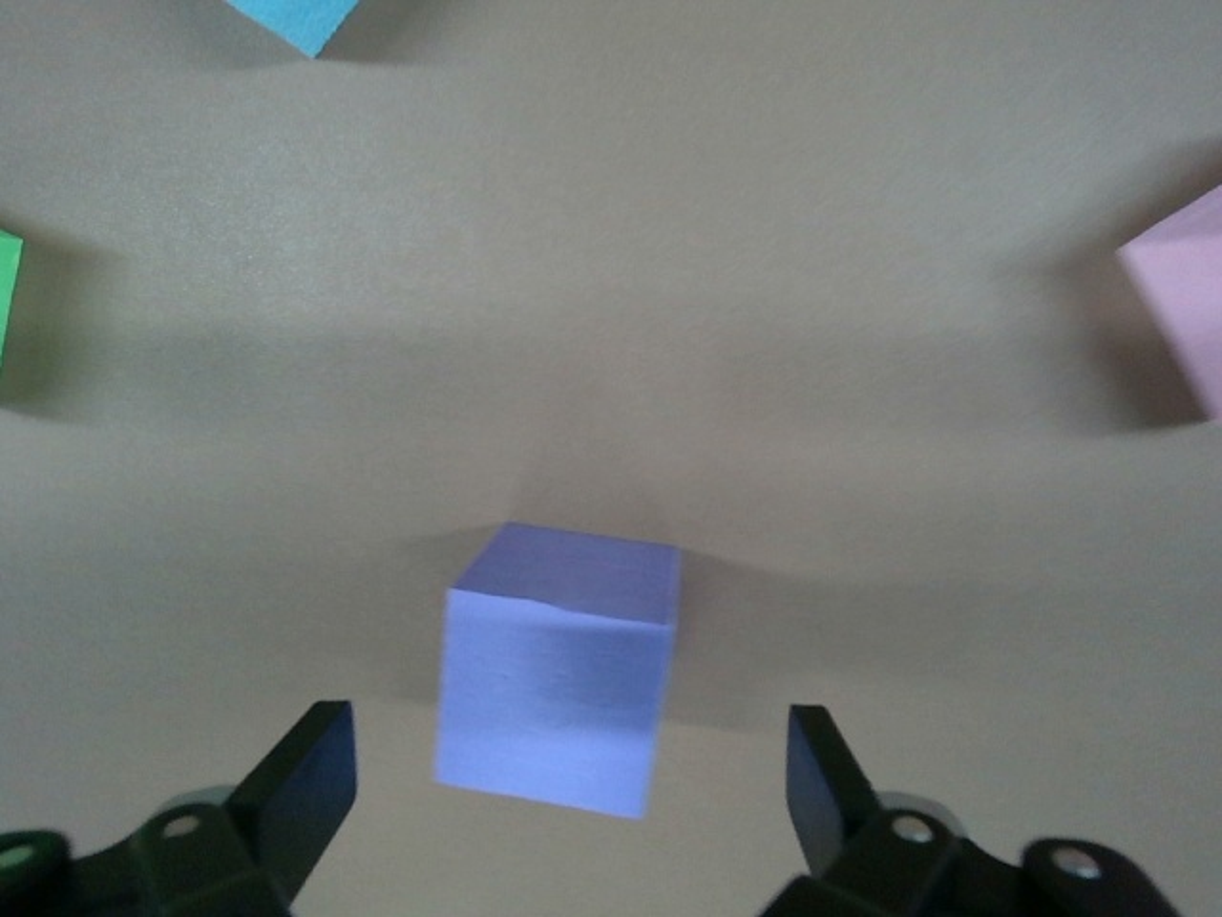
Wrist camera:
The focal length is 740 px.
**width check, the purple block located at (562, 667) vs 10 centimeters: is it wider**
No.

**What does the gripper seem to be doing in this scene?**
It seems to be lining up its open jaws to pick up a block.

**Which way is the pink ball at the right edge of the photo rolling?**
The pink object at the right edge isn't a ball; it's a block with flat faces and straight edges.

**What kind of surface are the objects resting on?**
They are resting on a plain, smooth, greyish-beige surface.

